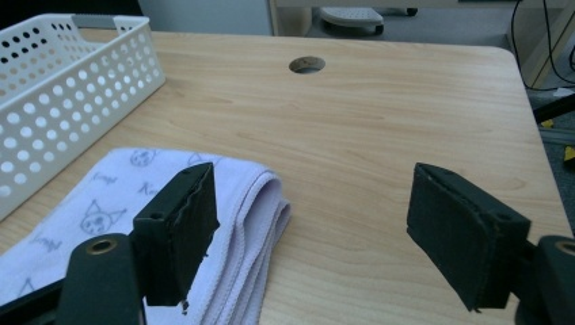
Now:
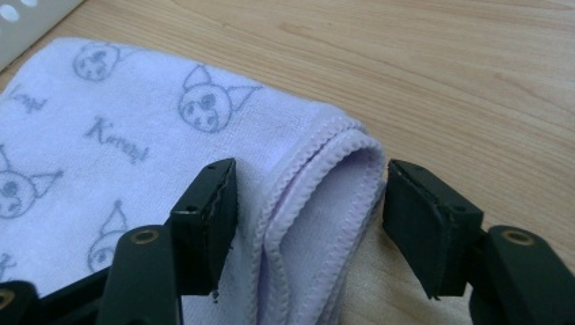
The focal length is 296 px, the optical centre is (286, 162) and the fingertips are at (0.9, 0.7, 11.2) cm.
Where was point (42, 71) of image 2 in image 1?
[112, 164]
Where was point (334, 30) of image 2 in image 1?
[267, 134]
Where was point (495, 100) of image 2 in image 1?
[347, 163]
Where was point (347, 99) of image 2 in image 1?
[274, 169]
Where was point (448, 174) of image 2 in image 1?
[324, 198]
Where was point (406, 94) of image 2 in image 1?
[304, 164]
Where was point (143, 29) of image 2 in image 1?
[154, 140]
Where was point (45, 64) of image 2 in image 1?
[113, 161]
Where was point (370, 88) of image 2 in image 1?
[286, 162]
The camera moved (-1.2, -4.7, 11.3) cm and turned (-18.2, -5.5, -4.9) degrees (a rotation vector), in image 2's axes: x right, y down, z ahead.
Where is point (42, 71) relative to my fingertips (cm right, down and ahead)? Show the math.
In image 1: (112, 164)
Lens distortion: small
With the camera's turn undone = (112, 164) rotated by (18.2, 5.5, 4.9) degrees = (144, 55)
Parallax in x = 144 - 42 = 102 px
Pixels from centre = 144 - 286 = -142 px
Depth = (focal length × move right - pixels from centre × move ahead) / parallax = (296 × (-1.2) - (-142) × 11.3) / 102 = (-355.2 - (-1604.6)) / 102 = 1249.4 / 102 = 12.2 cm
Right of the camera ≈ -10.2 cm
Down from the camera ≈ -3.8 cm
Offset = (right, down, depth) - fingertips = (-10.2, -3.8, 12.2) - (0.9, 0.7, 11.2) = (-11.1, -4.5, 1.0) cm
Between the fingers? no
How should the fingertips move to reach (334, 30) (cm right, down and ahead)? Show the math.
In image 1: (267, 134)
Lens distortion: small
With the camera's turn undone = (267, 134) rotated by (18.2, 5.5, 4.9) degrees = (302, 32)
Parallax in x = 302 - 334 = -32 px
Pixels from centre = 302 - 286 = 16 px
Depth = (focal length × move right - pixels from centre × move ahead) / parallax = (296 × (-1.2) - 16 × 11.3) / (-32) = (-355.2 - 180.8) / (-32) = -536 / (-32) = 16.8 cm
Right of the camera = (x - centre x) × depth / focal length = (334 - 286) × 16.8 / 296 = 2.7 cm
Down from the camera = (y - centre y) × depth / focal length = (30 - 162) × 16.8 / 296 = -7.5 cm
Offset = (right, down, depth) - fingertips = (2.7, -7.5, 16.8) - (0.9, 0.7, 11.2) = (1.8, -8.2, 5.6) cm
Between the fingers? no
